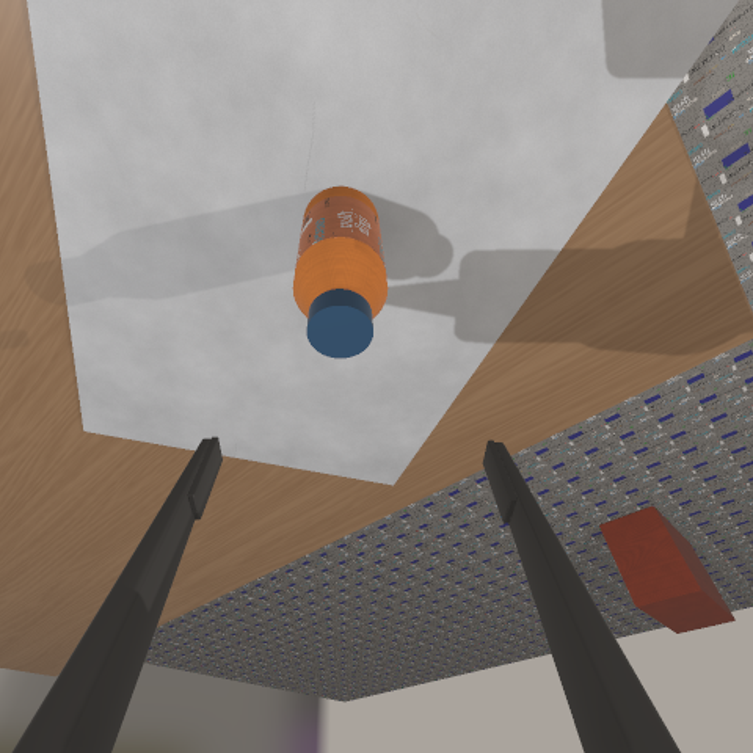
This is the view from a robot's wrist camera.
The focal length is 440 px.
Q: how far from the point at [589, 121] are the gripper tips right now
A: ~0.222 m
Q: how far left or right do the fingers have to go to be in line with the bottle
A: 0.006 m left
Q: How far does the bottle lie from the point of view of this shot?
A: ~0.200 m
